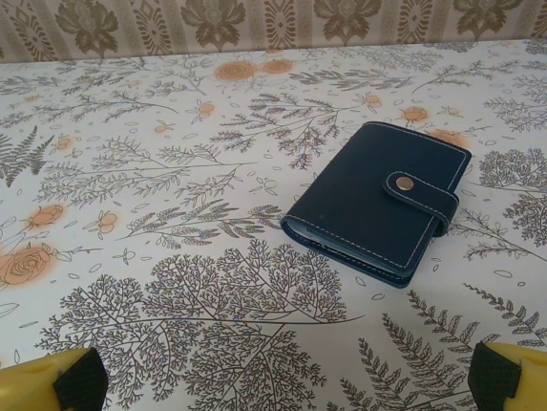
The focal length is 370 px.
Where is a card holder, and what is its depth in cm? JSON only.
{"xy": [371, 212], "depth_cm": 20.2}
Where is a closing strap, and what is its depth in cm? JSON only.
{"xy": [406, 187], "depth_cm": 20.8}
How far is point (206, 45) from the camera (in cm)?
41.9
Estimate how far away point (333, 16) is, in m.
0.389
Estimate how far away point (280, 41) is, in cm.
41.0
